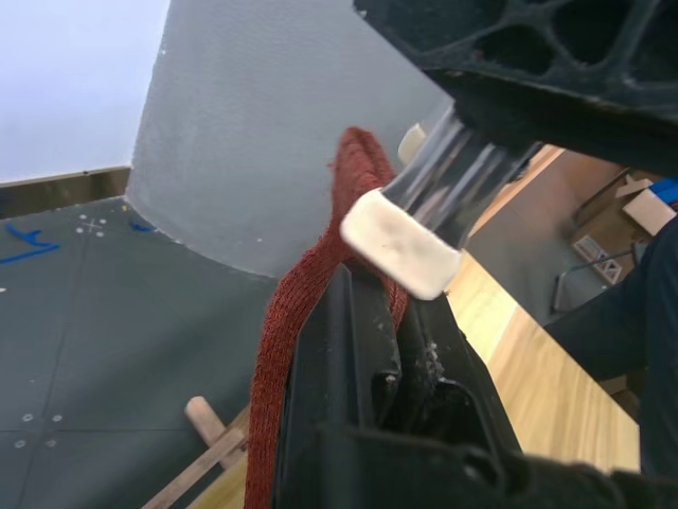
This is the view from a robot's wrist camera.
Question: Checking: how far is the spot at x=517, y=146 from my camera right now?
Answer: 6.5 centimeters

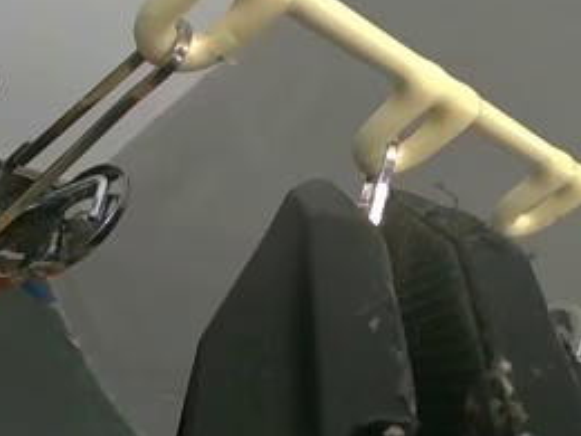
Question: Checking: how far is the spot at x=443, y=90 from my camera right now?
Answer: 12.2 centimeters

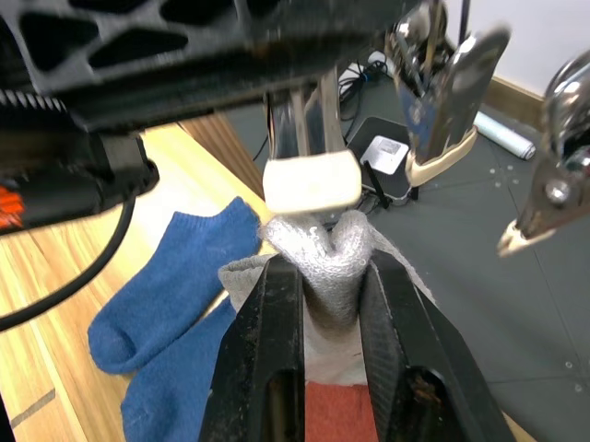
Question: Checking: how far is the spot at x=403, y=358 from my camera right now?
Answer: 6.1 centimeters

